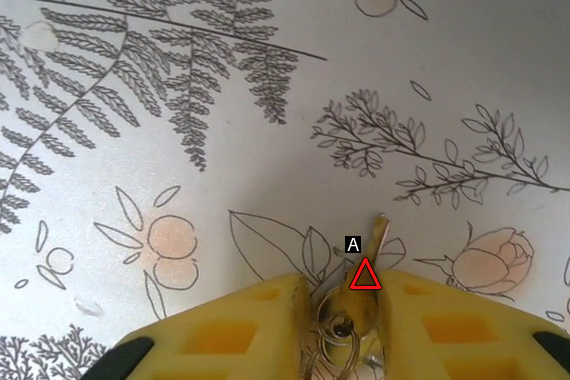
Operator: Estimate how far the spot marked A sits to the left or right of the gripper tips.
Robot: 0.6cm to the right
